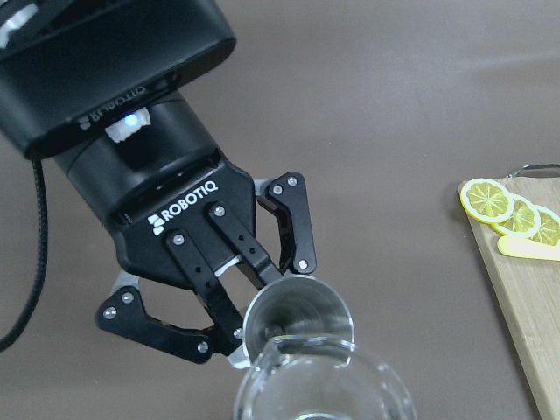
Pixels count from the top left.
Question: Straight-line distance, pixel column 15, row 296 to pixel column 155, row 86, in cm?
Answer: approximately 36.2 cm

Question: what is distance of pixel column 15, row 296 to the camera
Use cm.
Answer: approximately 39.1 cm

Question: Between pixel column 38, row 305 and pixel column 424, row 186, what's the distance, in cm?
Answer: approximately 43.7 cm

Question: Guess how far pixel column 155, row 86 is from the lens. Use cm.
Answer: approximately 13.0 cm

